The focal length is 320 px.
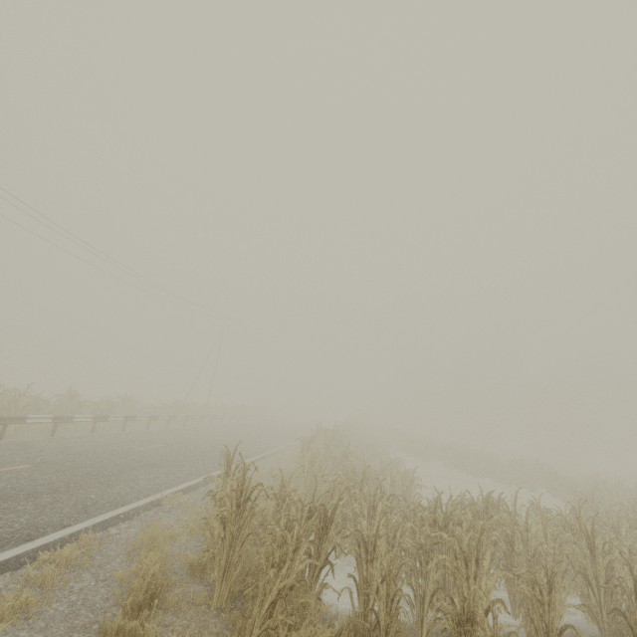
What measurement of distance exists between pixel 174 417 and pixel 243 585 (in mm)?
18691

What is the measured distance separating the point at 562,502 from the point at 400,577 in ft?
58.0

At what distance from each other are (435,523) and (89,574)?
582 centimetres

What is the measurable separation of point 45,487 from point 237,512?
5558 millimetres

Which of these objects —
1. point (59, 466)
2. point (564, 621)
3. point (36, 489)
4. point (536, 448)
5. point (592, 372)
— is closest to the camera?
point (564, 621)

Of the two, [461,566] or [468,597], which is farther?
[461,566]

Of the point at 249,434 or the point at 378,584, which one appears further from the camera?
the point at 249,434

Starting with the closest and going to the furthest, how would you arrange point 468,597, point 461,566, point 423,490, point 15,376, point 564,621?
point 468,597
point 461,566
point 564,621
point 423,490
point 15,376

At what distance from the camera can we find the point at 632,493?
53.6ft

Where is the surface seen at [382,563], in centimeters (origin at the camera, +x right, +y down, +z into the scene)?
(85, 325, 421)

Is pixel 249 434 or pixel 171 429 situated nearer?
pixel 171 429

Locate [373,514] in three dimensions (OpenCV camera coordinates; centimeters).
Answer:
(107, 379, 617)

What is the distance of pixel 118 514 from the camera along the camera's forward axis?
666 centimetres

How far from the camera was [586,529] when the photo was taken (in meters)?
5.86

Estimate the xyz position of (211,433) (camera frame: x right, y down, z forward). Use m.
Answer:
(-6.76, 7.26, 20.11)

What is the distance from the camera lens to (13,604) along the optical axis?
12.9 feet
